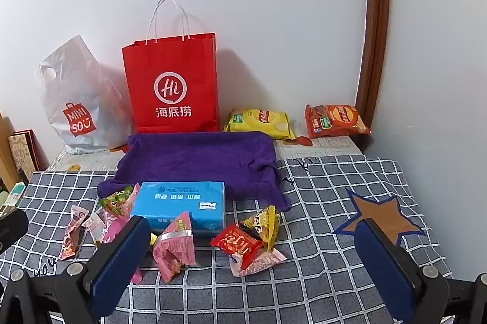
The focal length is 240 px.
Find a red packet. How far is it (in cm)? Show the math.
Position in the image: (233, 241)
Opposite edges: (228, 254), (246, 232)
Size in pixels = √((246 - 228)² + (254 - 232)²) = 28 px
Physical size ≈ 4.2 cm
Depth = focal length · physical size / size in pixels = 240 · 4.2 / 28 = 36.0 cm
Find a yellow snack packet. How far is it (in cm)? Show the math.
Position in the image: (272, 123)
Opposite edges: (228, 119), (289, 127)
Size in pixels = √((289 - 228)² + (127 - 119)²) = 62 px
Physical size ≈ 17.0 cm
Depth = focal length · physical size / size in pixels = 240 · 17.0 / 62 = 65.8 cm
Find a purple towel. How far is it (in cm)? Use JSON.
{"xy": [238, 160], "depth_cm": 56.1}
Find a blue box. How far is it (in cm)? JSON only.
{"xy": [160, 202], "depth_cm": 36.8}
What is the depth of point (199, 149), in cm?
59.5
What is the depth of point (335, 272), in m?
0.32
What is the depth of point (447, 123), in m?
0.40
